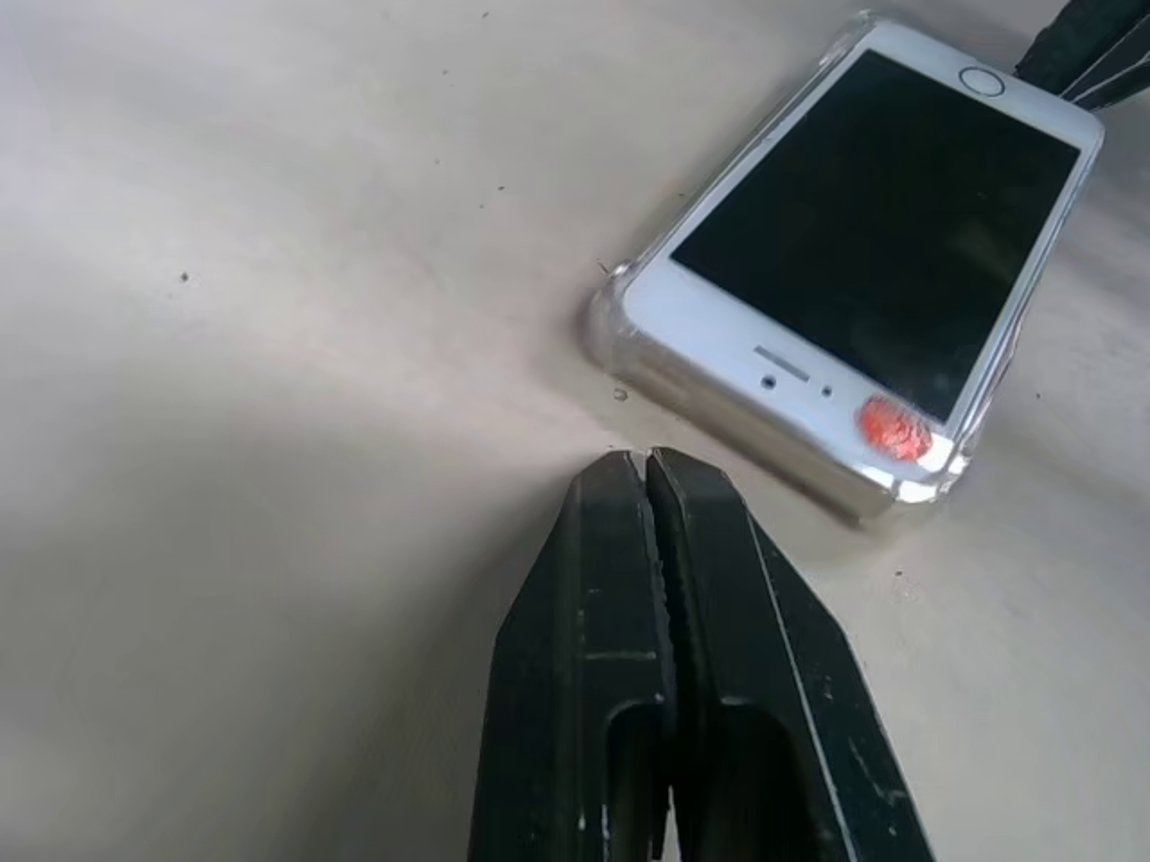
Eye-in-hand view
1. Say someone nudges the white smartphone straight toward the middle of the picture. Would it slide left or right?
Left.
2. Suppose the arm on whichever side of the frame is closer handles the white smartphone. Is that the right-side arm?
Yes.
